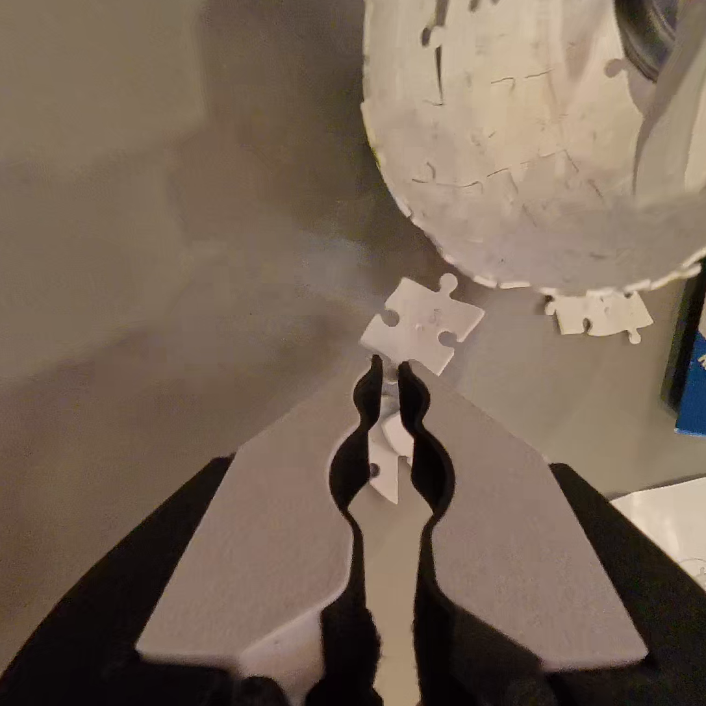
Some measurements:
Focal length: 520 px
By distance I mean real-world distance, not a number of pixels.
Euclidean distance point (295, 529) to point (166, 95): 14.8 centimetres
Euclidean distance point (547, 315) to point (115, 669): 20.4 centimetres
Euclidean distance point (263, 494) to point (449, 219): 11.7 centimetres
camera depth of point (547, 315): 22.2 centimetres
